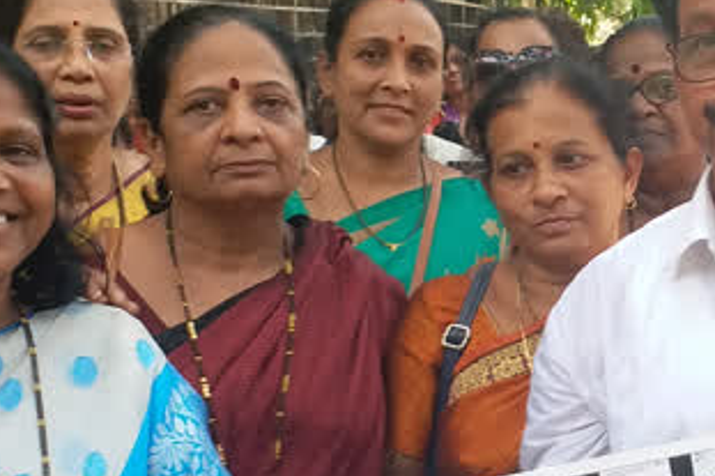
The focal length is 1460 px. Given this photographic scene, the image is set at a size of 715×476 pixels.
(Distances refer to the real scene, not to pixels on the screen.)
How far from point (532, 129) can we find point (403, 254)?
722 mm

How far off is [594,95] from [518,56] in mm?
1613

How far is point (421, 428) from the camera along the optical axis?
9.56 ft

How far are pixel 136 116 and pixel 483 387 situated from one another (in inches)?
38.5

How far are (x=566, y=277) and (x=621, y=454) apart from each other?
3.30 ft

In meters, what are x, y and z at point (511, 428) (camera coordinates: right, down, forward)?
(0.30, 0.37, 2.81)

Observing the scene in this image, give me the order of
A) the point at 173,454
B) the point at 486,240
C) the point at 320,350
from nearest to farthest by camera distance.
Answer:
the point at 173,454, the point at 320,350, the point at 486,240

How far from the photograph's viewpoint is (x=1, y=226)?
2.36m

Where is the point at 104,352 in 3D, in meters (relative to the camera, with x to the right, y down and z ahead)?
(-0.41, 0.19, 2.44)

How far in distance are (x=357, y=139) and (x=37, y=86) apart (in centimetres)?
152

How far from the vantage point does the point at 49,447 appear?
2325mm

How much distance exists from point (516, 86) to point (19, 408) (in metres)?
1.34

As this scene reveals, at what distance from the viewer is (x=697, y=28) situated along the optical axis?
247 centimetres

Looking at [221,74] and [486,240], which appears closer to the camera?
[221,74]

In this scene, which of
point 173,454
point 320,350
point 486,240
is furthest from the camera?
point 486,240

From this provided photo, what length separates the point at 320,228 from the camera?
10.2 feet

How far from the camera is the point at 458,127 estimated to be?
6.43m

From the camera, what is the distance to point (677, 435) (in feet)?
7.64

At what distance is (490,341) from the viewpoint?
2.90 m

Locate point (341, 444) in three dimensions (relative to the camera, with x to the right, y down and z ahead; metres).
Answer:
(-0.03, 0.39, 2.80)

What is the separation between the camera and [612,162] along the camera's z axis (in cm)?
316

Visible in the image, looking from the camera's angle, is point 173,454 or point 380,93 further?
point 380,93

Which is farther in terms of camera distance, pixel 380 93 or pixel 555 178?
pixel 380 93
